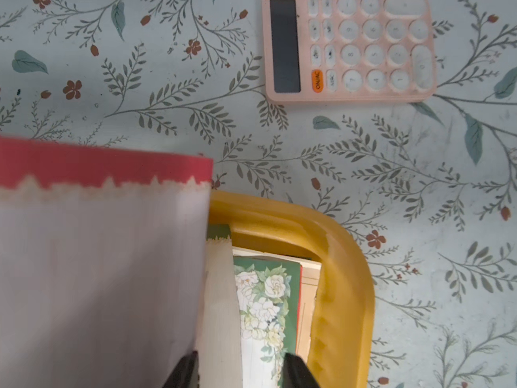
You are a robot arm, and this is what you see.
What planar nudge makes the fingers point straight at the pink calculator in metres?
Right: 0.082 m, up: 0.107 m
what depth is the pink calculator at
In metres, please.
0.214 m
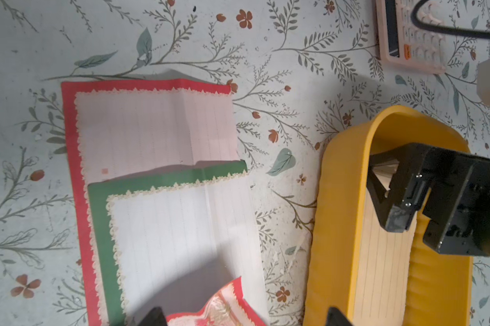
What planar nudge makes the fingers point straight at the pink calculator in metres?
Right: 0.193 m, up: 0.072 m
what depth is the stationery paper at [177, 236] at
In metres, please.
0.196 m
